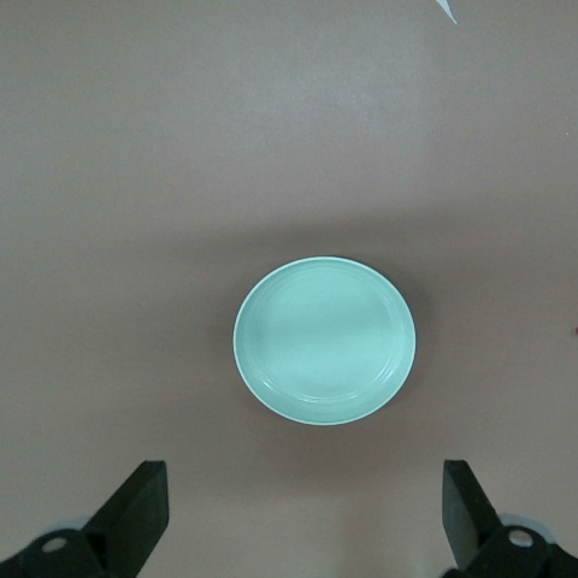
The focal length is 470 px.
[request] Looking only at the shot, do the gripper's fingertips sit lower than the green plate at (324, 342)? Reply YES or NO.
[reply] YES
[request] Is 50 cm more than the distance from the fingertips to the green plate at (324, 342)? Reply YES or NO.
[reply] YES
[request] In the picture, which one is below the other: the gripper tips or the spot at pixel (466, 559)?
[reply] the spot at pixel (466, 559)
